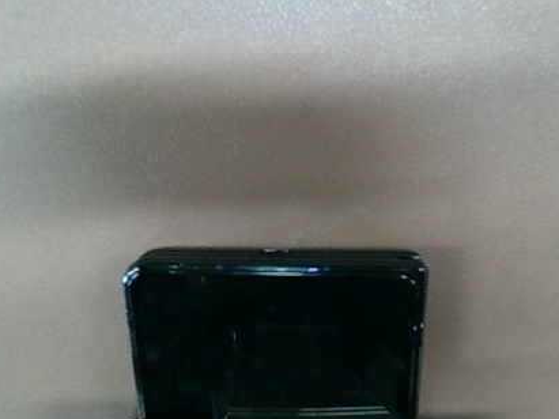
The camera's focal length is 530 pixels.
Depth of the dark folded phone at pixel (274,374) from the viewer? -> 5.0 inches
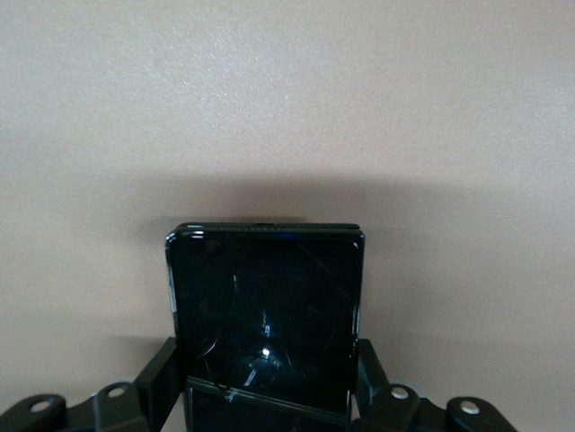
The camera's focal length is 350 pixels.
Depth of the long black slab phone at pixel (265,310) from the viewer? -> 5.1 inches
